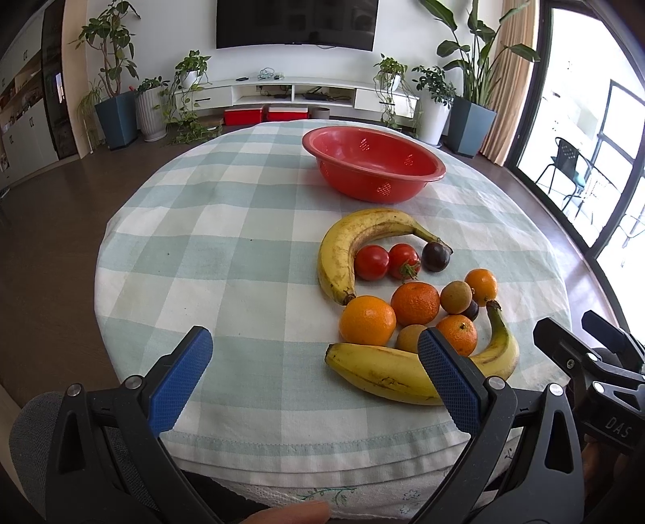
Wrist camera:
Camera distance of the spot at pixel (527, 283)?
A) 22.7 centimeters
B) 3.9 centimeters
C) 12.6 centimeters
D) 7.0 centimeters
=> A) 22.7 centimeters
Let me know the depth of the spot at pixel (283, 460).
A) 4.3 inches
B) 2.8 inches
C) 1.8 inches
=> A) 4.3 inches
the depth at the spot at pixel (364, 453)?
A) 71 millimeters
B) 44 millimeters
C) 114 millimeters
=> C) 114 millimeters
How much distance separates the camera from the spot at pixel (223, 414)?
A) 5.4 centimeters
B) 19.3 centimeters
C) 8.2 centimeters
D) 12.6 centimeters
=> D) 12.6 centimeters
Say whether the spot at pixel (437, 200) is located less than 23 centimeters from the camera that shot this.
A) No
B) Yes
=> A) No
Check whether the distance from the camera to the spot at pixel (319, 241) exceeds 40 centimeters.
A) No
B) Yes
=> A) No
